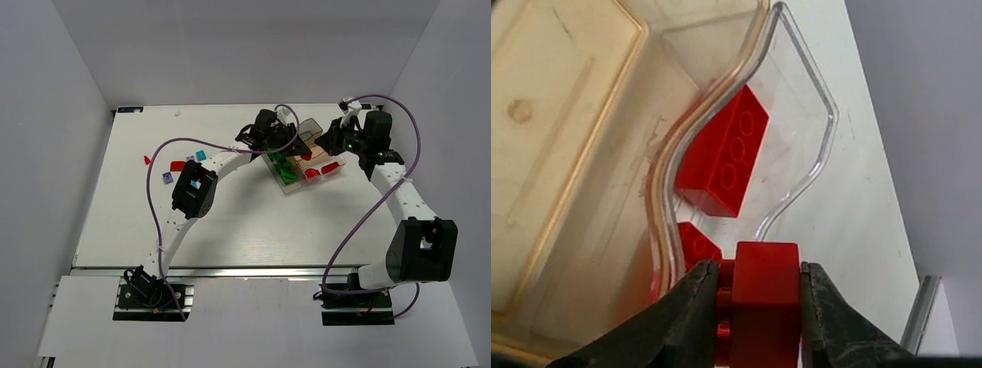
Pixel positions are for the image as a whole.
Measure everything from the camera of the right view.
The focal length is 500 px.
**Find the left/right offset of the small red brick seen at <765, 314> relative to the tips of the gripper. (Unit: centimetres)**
0.2 to the right

